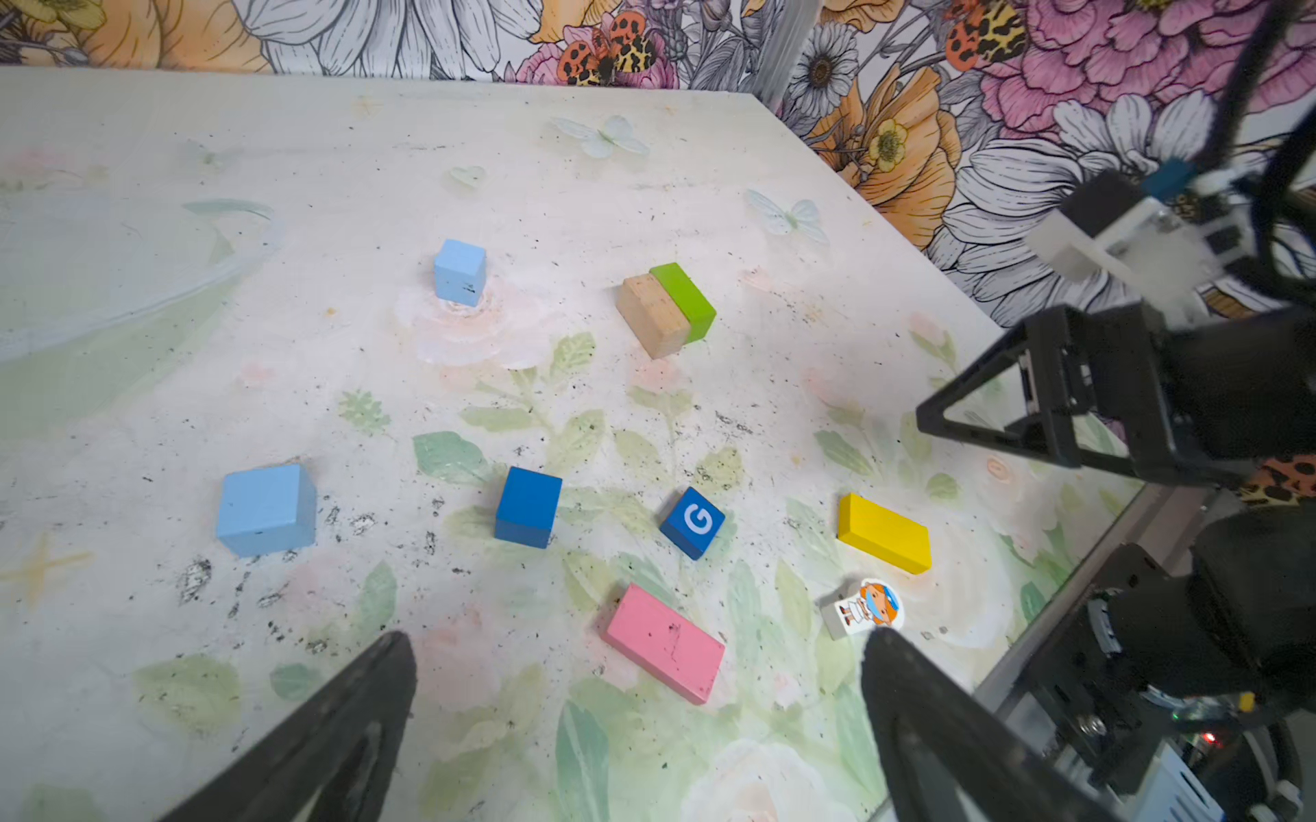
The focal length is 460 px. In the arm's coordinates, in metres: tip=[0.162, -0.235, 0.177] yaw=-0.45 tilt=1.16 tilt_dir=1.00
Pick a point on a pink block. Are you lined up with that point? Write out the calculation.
Pink block: at (660, 640)
Where the gripper would land if lowered straight down: (545, 738)
Error right in the picture ≈ 0.053 m
Error up in the picture ≈ 0.039 m
Picture right, in the arm's axes = (cos(yaw), sin(yaw)) = (cos(-0.45), sin(-0.45)) = (0.900, -0.435)
Picture up, in the arm's axes = (-sin(yaw), cos(yaw)) = (0.435, 0.900)
Move = error right · picture right + error up · picture up = 0.053 · (0.900, -0.435) + 0.039 · (0.435, 0.900) = (0.065, 0.012) m
Goal = tip + move = (0.162, -0.235) + (0.065, 0.012) = (0.227, -0.223) m
Length of the move = √(0.065² + 0.012²) = 0.066 m
Lined up (within 0.02 m)? 0.066 ≥ 0.02, so no
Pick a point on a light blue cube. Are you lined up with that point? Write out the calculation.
Light blue cube: at (267, 506)
Where the gripper would land if lowered straight down: (545, 738)
Error right in the picture ≈ -0.141 m
Error up in the picture ≈ 0.081 m
Picture right, in the arm's axes = (cos(yaw), sin(yaw)) = (cos(-0.45), sin(-0.45)) = (0.900, -0.435)
Picture up, in the arm's axes = (-sin(yaw), cos(yaw)) = (0.435, 0.900)
Move = error right · picture right + error up · picture up = -0.141 · (0.900, -0.435) + 0.081 · (0.435, 0.900) = (-0.092, 0.134) m
Goal = tip + move = (0.162, -0.235) + (-0.092, 0.134) = (0.070, -0.101) m
Length of the move = √((-0.092)² + 0.134²) = 0.163 m
Lined up (within 0.02 m)? 0.163 ≥ 0.02, so no
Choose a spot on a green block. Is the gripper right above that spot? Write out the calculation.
Green block: at (683, 292)
Where the gripper would land if lowered straight down: (545, 738)
Error right in the picture ≈ 0.075 m
Error up in the picture ≈ 0.281 m
Picture right, in the arm's axes = (cos(yaw), sin(yaw)) = (cos(-0.45), sin(-0.45)) = (0.900, -0.435)
Picture up, in the arm's axes = (-sin(yaw), cos(yaw)) = (0.435, 0.900)
Move = error right · picture right + error up · picture up = 0.075 · (0.900, -0.435) + 0.281 · (0.435, 0.900) = (0.190, 0.220) m
Goal = tip + move = (0.162, -0.235) + (0.190, 0.220) = (0.352, -0.015) m
Length of the move = √(0.190² + 0.220²) = 0.291 m
Lined up (within 0.02 m)? 0.291 ≥ 0.02, so no
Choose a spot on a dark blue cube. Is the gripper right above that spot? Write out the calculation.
Dark blue cube: at (691, 523)
Where the gripper would land if lowered straight down: (545, 738)
Error right in the picture ≈ 0.075 m
Error up in the picture ≈ 0.102 m
Picture right, in the arm's axes = (cos(yaw), sin(yaw)) = (cos(-0.45), sin(-0.45)) = (0.900, -0.435)
Picture up, in the arm's axes = (-sin(yaw), cos(yaw)) = (0.435, 0.900)
Move = error right · picture right + error up · picture up = 0.075 · (0.900, -0.435) + 0.102 · (0.435, 0.900) = (0.112, 0.059) m
Goal = tip + move = (0.162, -0.235) + (0.112, 0.059) = (0.274, -0.176) m
Length of the move = √(0.112² + 0.059²) = 0.127 m
Lined up (within 0.02 m)? 0.127 ≥ 0.02, so no
